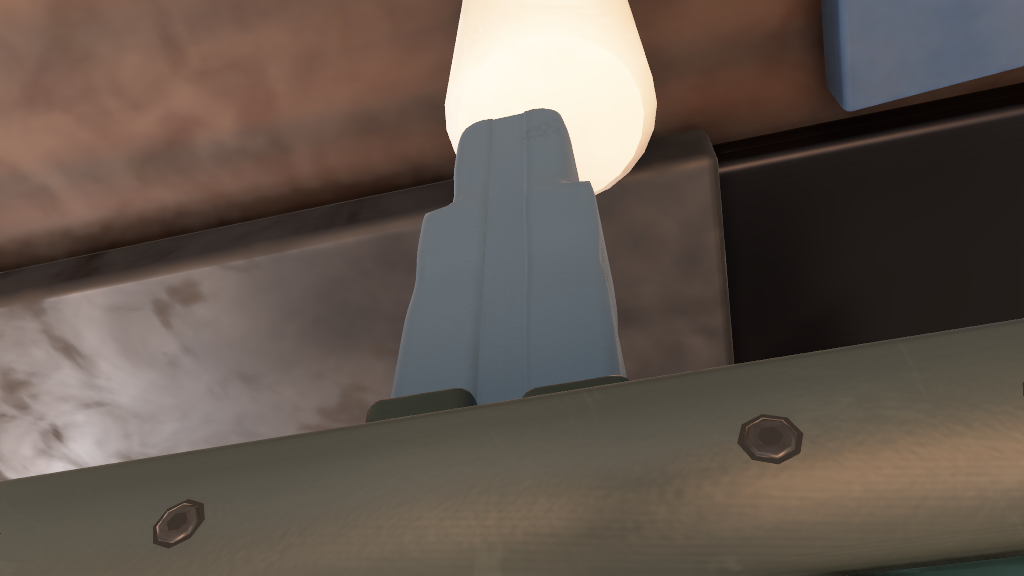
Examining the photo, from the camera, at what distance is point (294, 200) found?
326 millimetres

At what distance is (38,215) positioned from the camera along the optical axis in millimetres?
332

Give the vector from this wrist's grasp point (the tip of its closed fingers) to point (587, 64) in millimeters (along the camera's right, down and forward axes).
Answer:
(17, -30, 37)

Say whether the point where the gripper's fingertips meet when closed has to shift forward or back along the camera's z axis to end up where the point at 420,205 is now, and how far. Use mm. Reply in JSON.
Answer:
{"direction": "forward", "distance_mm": 151}

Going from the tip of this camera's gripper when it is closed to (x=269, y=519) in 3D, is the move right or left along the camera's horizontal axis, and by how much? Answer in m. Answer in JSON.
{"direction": "left", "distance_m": 0.022}

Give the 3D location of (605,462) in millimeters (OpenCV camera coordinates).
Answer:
(7, 14, 61)

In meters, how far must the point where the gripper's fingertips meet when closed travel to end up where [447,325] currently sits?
0.061

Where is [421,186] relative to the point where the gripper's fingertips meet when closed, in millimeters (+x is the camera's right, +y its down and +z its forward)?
(-39, -16, 164)

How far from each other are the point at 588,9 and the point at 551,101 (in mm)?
24

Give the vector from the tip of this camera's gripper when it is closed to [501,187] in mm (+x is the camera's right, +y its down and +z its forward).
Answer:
(-3, 9, -26)

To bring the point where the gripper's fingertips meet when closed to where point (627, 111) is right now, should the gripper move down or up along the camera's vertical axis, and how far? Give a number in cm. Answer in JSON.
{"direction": "up", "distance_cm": 2.0}

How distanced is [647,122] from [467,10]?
0.214 feet

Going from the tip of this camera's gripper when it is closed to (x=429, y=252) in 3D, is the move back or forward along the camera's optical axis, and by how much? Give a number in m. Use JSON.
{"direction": "back", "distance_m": 0.037}

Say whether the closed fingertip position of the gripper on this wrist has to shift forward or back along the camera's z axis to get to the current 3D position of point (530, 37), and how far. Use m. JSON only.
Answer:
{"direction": "forward", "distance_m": 0.033}

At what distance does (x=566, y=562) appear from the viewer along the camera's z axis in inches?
2.16

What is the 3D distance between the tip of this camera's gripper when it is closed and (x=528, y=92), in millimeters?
48

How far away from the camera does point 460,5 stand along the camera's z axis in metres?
0.273

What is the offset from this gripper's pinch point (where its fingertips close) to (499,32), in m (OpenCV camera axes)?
(-0.005, -0.037, 0.036)

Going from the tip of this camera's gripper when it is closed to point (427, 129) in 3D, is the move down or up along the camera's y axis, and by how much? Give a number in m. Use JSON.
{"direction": "up", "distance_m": 0.038}
